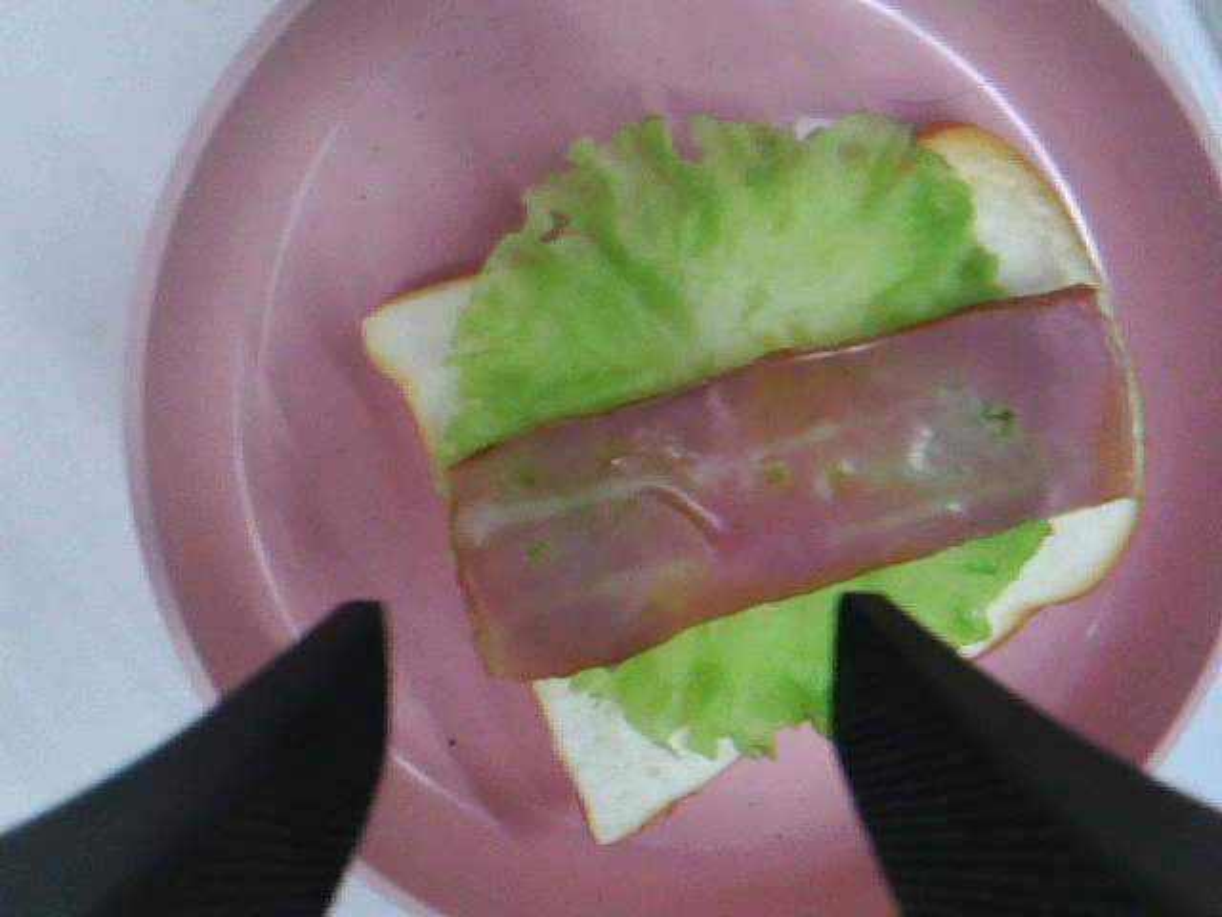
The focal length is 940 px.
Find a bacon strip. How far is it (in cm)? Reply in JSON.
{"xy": [799, 472], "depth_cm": 16.4}
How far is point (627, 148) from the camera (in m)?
0.16
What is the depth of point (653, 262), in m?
0.16
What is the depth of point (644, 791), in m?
0.18
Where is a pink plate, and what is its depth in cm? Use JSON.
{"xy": [363, 153], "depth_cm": 17.5}
